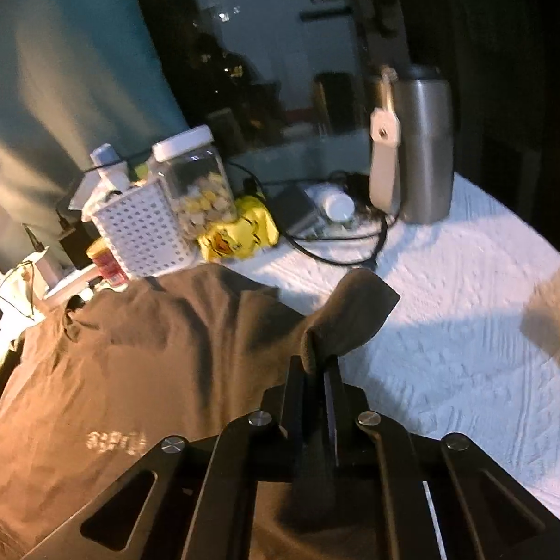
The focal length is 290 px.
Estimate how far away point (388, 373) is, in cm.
17.3
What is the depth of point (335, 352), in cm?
12.7
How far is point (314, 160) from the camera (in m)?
0.442
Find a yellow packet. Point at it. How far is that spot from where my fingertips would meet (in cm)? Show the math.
Where the fingertips would meet: pixel (312, 366), depth ≈ 12.9 cm
Yellow packet: pixel (239, 239), depth ≈ 27.9 cm
Ahead = object depth - fingertip depth = 27.9 - 12.9 = 15.0 cm
Right of the fingertips ≈ -7.3 cm
Down from the fingertips ≈ -8.6 cm
Total distance = √(ahead² + right² + down²) = √(15.0² + (-7.3)² + (-8.6)²) = 18.8 cm
